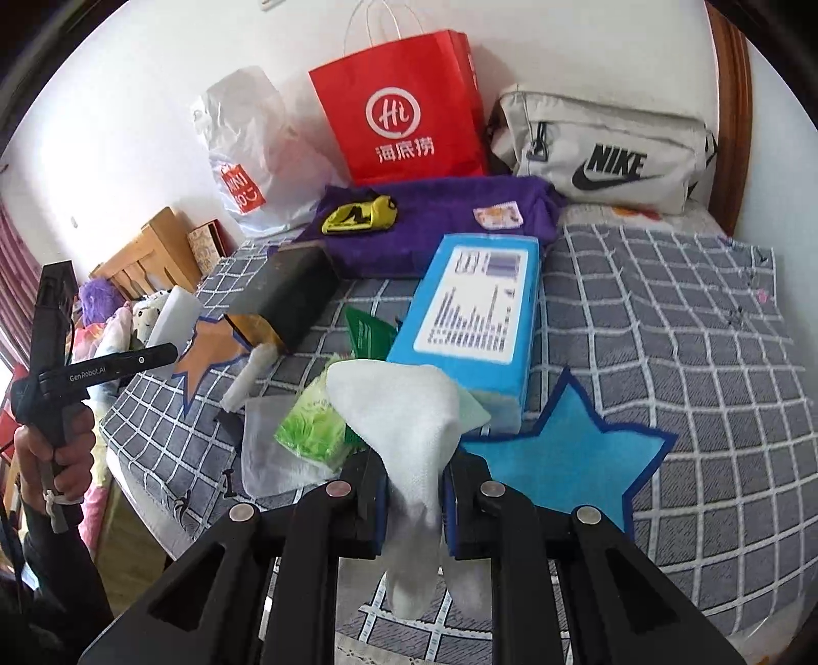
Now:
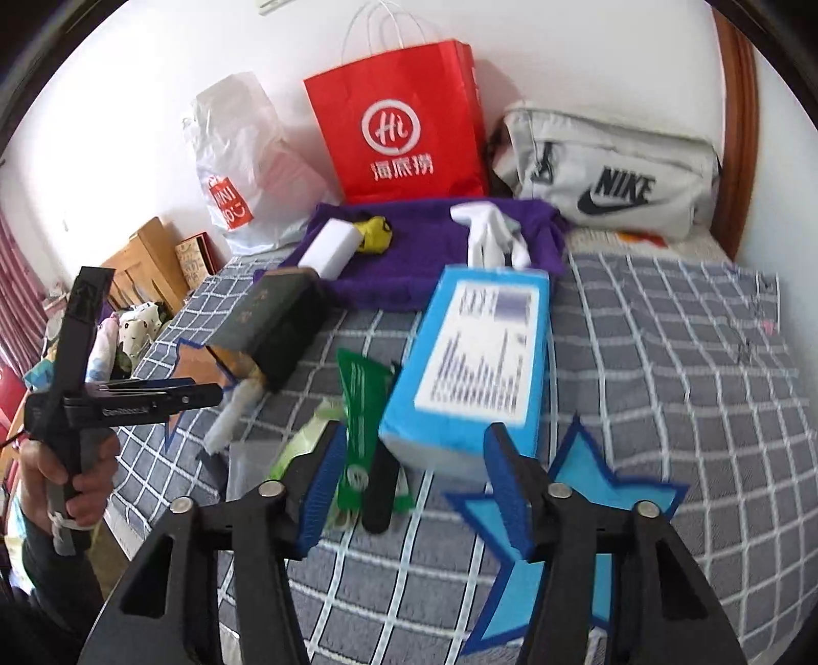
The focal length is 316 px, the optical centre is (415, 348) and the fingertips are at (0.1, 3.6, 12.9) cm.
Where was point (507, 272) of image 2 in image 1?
[499, 237]
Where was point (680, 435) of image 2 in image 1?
[668, 387]
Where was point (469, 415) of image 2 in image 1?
[461, 354]
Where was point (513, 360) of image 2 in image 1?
[502, 310]
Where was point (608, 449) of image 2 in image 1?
[597, 397]
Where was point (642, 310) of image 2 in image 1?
[632, 274]
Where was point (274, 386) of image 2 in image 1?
[288, 350]
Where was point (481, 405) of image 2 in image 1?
[473, 346]
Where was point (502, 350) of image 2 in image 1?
[492, 301]
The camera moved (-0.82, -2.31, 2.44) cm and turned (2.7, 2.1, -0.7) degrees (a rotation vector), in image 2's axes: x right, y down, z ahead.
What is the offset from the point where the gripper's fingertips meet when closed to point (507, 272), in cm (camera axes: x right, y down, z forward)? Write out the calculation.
In image 1: (499, 237)
Lens distortion: too large to triangulate
Estimated depth ~ 24.0 cm
Right of the camera ~ 7.3 cm
Down from the camera ~ -6.1 cm
From the fingertips = (right, down, depth) - fingertips = (7.3, -6.1, 24.0) - (0.1, 3.6, 12.9) = (7.2, -9.7, 11.1) cm
Between the fingers? no
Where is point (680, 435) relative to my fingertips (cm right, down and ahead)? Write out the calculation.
In image 1: (668, 387)
Lens distortion: too large to triangulate
Estimated depth ~ 16.3 cm
Right of the camera ~ 19.4 cm
Down from the camera ~ 6.4 cm
From the fingertips = (right, down, depth) - fingertips = (19.4, 6.4, 16.3) - (0.1, 3.6, 12.9) = (19.3, 2.8, 3.4) cm
Between the fingers? no
